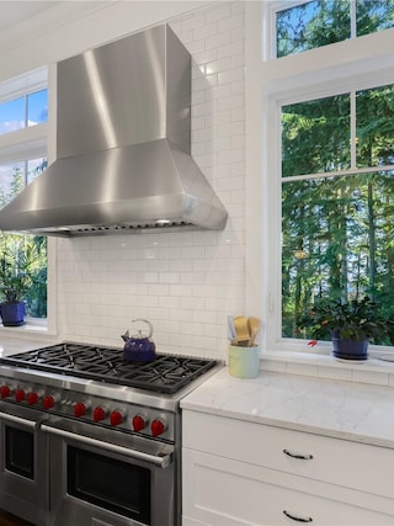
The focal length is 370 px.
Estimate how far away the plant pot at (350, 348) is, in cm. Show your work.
Opposite edges: (331, 343), (369, 343)
Physical span ≈ 19.0 cm
Apparent span = 369 − 331 = 38 px
Depth = focal length × physical span / apparent span = 370 × 19.0 / 38 = 185.0 cm
